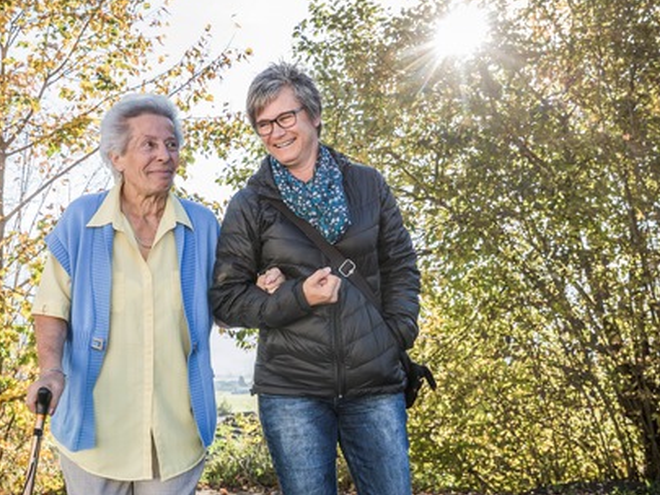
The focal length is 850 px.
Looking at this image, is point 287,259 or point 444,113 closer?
point 287,259

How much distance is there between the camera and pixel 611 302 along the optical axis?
7587 mm

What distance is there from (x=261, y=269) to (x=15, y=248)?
544cm

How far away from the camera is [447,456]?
9366mm

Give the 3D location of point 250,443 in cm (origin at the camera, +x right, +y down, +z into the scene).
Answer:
(-92, 224, 973)

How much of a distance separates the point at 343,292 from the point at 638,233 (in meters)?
5.38

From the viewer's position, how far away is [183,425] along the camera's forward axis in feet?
8.11

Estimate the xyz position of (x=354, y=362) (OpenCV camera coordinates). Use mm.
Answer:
(75, 360, 2688)

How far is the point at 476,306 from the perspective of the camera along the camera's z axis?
833 centimetres

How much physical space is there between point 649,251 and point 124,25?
548 cm

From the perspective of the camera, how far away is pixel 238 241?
2746 mm

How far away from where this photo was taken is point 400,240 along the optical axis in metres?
2.97

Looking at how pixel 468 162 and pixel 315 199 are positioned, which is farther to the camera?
pixel 468 162

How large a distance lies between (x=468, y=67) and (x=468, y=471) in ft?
14.1

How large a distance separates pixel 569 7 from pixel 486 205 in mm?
1996

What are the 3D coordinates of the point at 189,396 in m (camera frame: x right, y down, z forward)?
(-0.42, 0.44, 2.51)

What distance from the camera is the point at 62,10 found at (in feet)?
27.4

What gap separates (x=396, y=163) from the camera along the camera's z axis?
28.3 feet

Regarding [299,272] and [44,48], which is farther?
[44,48]

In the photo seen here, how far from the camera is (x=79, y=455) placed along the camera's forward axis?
239cm

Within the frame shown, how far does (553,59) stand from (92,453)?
6.56 m
